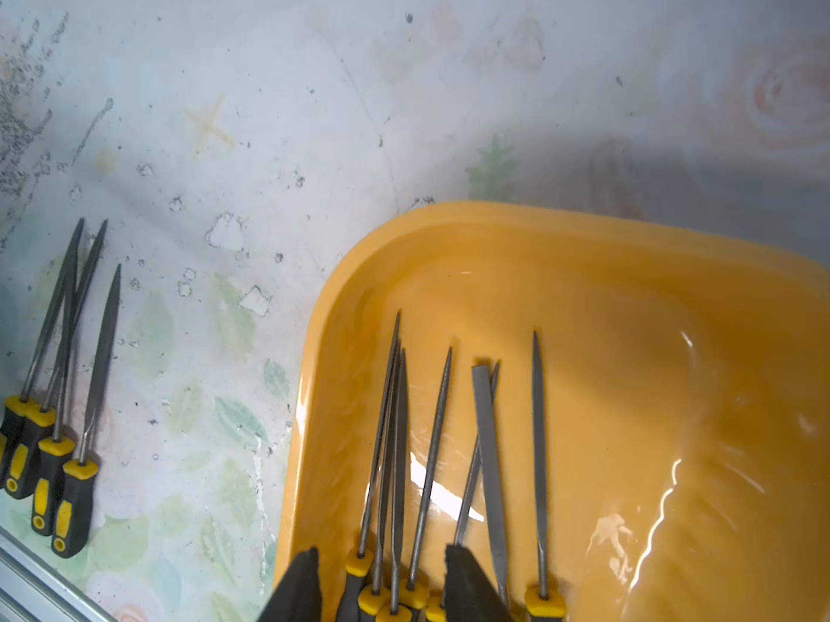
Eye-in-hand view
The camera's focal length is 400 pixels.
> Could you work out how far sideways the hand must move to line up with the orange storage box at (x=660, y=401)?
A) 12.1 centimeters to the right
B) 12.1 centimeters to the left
A)
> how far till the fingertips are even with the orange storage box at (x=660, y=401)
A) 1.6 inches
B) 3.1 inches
B)
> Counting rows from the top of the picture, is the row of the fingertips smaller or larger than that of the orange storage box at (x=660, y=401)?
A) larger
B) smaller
A)
